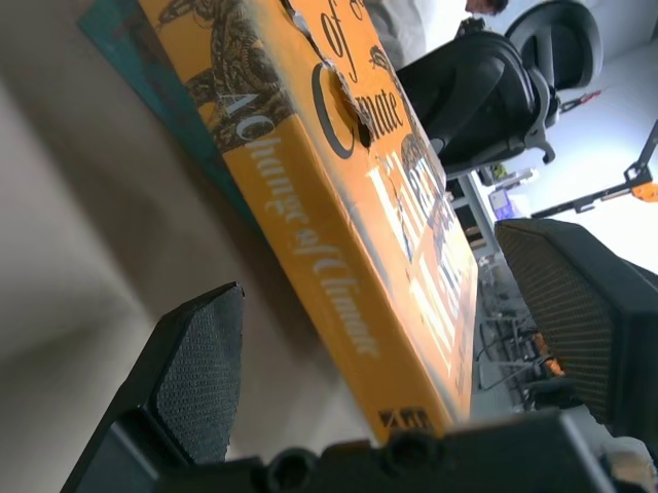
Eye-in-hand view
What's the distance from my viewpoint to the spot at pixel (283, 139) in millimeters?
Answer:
approx. 99 mm
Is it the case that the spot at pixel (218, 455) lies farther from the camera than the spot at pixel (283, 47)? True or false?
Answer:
false
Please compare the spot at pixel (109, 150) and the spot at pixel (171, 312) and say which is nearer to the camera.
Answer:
the spot at pixel (171, 312)
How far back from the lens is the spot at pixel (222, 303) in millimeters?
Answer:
approx. 96 mm
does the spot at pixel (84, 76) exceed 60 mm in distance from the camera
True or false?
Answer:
true
